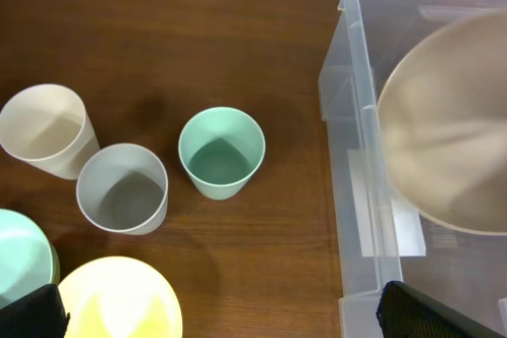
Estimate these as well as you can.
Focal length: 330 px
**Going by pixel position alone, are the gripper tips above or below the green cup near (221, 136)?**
below

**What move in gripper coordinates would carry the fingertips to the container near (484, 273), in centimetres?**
right: 28.0, down: 17.1, forward: 20.7

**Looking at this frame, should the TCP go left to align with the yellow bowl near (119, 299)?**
yes

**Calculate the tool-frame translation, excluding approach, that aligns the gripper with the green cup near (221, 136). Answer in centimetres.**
left: 0.5, down: 3.7

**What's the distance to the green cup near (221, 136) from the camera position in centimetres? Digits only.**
35.1

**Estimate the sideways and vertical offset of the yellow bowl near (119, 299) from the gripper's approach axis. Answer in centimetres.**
left: 10.5, down: 17.4

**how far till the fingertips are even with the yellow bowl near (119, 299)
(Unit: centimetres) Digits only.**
17.2

